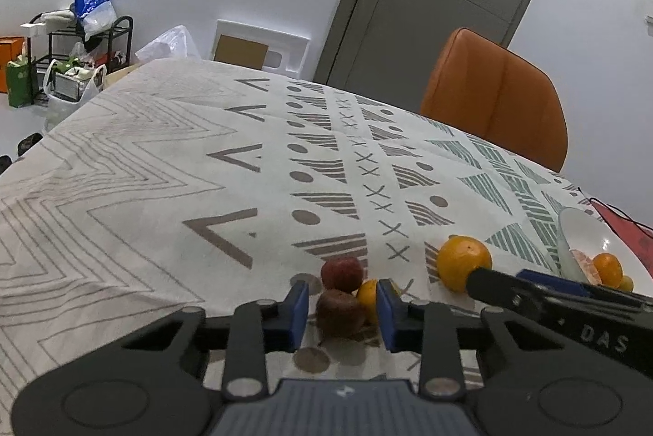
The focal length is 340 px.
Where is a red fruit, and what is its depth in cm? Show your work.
Position in the image: (342, 273)
Opposite edges: (320, 269), (363, 278)
Apparent size = sqrt((363 - 320)^2 + (278 - 269)^2) = 44 px
Actual size ≈ 2.3 cm
Distance from the camera = focal length * actual size / apparent size = 340 * 2.3 / 44 = 17.8 cm
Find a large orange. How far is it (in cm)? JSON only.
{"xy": [464, 262], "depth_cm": 20.3}
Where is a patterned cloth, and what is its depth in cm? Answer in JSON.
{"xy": [166, 177], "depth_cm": 20.1}
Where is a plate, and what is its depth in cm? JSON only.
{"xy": [584, 232], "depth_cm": 32.3}
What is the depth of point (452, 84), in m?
0.618
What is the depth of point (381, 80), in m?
1.587
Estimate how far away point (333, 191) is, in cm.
24.9
